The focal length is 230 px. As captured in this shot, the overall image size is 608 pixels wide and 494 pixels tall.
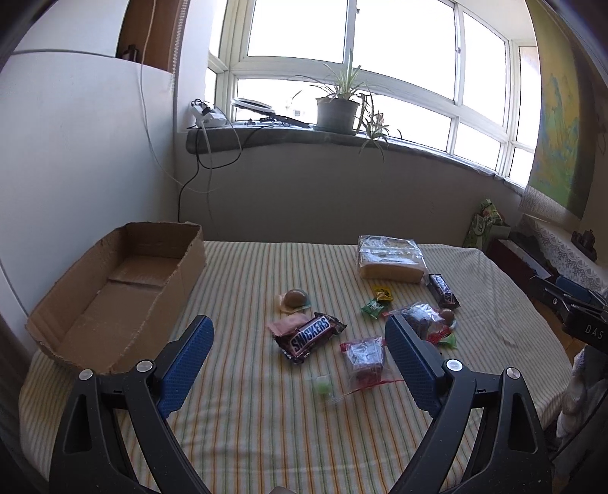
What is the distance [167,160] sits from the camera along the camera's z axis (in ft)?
1.89

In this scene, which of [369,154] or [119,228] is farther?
[369,154]

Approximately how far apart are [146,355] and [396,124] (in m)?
1.69

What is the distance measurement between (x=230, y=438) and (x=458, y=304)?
0.34m

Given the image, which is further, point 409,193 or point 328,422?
point 409,193

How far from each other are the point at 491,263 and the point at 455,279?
159mm

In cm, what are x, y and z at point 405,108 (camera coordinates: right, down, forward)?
(71.7, -97.2, 124.5)

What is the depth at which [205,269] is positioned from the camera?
338 mm

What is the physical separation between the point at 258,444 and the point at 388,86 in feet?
5.59

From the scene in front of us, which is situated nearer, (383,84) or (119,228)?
(119,228)

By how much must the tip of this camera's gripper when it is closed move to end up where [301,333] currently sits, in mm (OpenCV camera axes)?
(2, 49, 101)

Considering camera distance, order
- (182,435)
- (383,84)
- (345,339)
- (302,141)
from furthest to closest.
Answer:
(383,84), (302,141), (345,339), (182,435)

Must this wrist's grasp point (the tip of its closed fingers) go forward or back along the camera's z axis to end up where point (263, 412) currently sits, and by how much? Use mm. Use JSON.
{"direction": "forward", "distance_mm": 37}

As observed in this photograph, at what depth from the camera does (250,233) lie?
74.5cm

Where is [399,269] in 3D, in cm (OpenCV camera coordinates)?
(15.2, 2.7, 33.5)

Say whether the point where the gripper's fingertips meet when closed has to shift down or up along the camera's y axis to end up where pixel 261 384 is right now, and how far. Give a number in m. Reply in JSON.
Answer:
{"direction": "down", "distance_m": 0.088}

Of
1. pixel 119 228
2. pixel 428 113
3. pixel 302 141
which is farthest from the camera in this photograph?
pixel 428 113

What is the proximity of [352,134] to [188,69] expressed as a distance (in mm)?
603

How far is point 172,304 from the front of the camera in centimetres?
22.4

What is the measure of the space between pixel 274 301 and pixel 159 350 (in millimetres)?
157

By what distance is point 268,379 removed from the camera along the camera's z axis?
197 millimetres

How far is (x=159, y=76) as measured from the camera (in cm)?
40.1

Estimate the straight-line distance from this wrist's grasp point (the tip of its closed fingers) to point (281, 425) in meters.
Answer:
0.12

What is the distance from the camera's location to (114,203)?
1.177 ft

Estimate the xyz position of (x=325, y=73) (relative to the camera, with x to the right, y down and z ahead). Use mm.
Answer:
(157, -1070, 1096)

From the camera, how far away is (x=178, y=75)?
1.580 ft

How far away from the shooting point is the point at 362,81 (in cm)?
113.2
